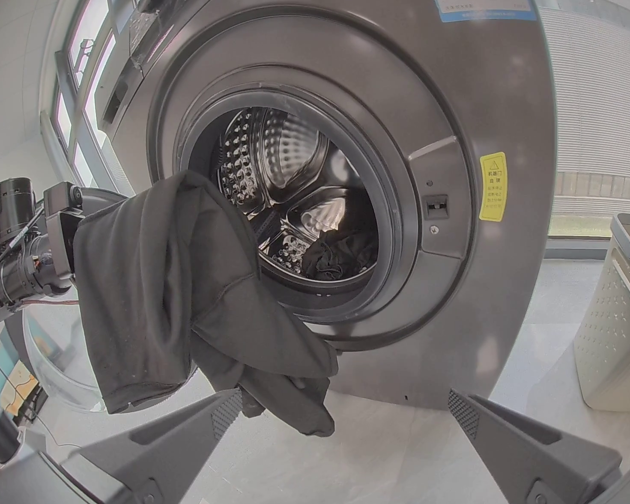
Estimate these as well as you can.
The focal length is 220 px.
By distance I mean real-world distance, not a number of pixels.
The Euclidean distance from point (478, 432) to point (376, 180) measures 18.5 cm.
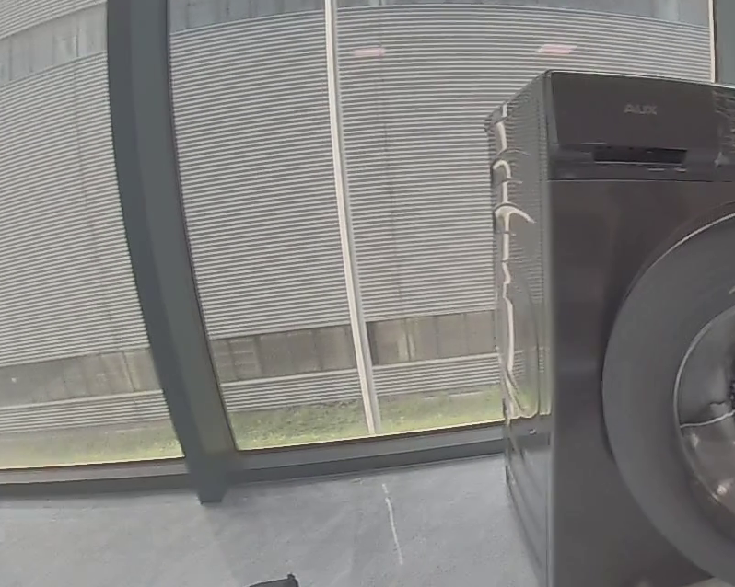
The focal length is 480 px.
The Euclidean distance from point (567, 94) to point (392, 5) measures 76.8 cm.
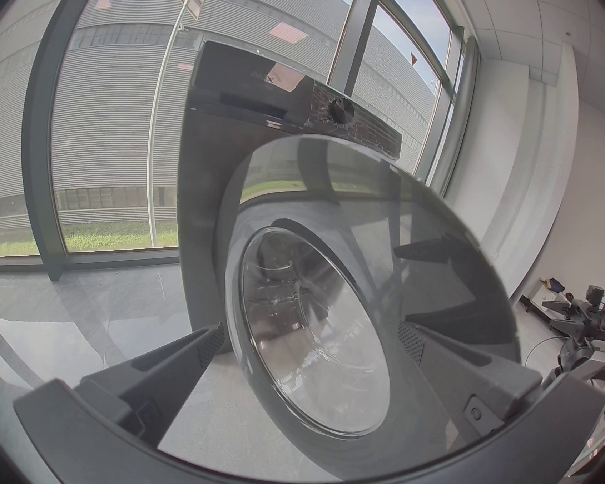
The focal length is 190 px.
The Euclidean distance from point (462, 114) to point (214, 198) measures 269.0 cm.
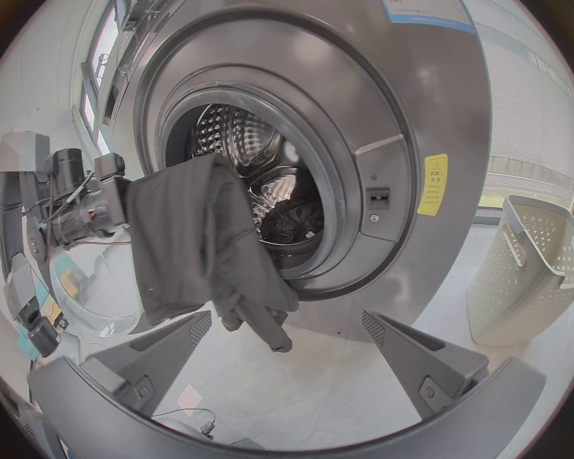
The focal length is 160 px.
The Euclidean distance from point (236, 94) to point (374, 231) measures 19.1 cm.
